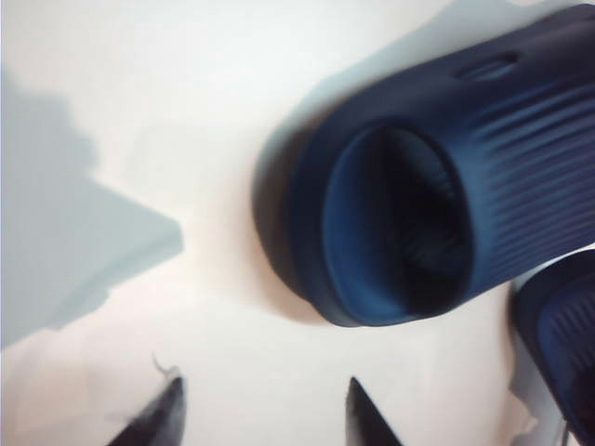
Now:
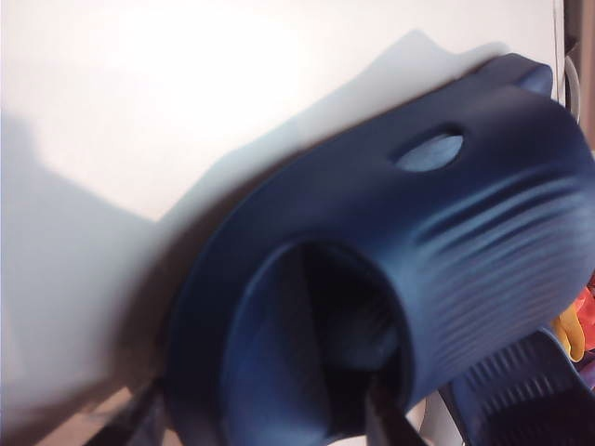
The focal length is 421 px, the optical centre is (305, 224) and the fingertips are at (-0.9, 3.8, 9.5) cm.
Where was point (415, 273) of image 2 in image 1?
[469, 149]
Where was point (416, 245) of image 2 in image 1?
[471, 129]
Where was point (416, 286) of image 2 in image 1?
[471, 159]
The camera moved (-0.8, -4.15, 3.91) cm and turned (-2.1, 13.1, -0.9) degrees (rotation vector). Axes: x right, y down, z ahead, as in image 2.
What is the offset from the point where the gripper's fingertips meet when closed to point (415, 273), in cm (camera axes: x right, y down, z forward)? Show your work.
In image 1: (469, 149)
Lens distortion: small
Corrected for the turn = (469, 149) rotated by (2.1, -13.1, 0.9) degrees = (367, 140)
Shift in y = 140 − 273 = -133 px
Pixels from centre = 140 − 224 = -84 px
Depth = (focal length × move down − pixels from centre × move ahead) ÷ shift = (421 × (-4.15) − (-84) × 3.91) ÷ (-133) = (-1747.15 − (-328.44)) ÷ (-133) = -1418.71 ÷ (-133) = 10.7 cm
Right of the camera = (x − centre x) × depth ÷ focal length = (415 − 305) × 10.7 ÷ 421 = 2.8 cm
Down from the camera = (y − centre y) × depth ÷ focal length = (273 − 224) × 10.7 ÷ 421 = 1.2 cm
Offset = (right, down, depth) − fingertips = (2.8, 1.2, 10.7) − (-0.9, 3.8, 9.5) = (3.7, -2.6, 1.2) cm
Between the fingers? no
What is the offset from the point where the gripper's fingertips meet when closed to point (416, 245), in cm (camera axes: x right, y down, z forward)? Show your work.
In image 1: (471, 129)
Lens distortion: small
Corrected for the turn = (471, 129) rotated by (2.1, -13.1, 0.9) degrees = (370, 121)
Shift in y = 121 − 245 = -124 px
Pixels from centre = 121 − 224 = -103 px
Depth = (focal length × move down − pixels from centre × move ahead) ÷ shift = (421 × (-4.15) − (-103) × 3.91) ÷ (-124) = (-1747.15 − (-402.73)) ÷ (-124) = -1344.42 ÷ (-124) = 10.8 cm
Right of the camera = (x − centre x) × depth ÷ focal length = (416 − 305) × 10.8 ÷ 421 = 2.8 cm
Down from the camera = (y − centre y) × depth ÷ focal length = (245 − 224) × 10.8 ÷ 421 = 0.5 cm
Offset = (right, down, depth) − fingertips = (2.8, 0.5, 10.8) − (-0.9, 3.8, 9.5) = (3.7, -3.3, 1.3) cm
Between the fingers? no
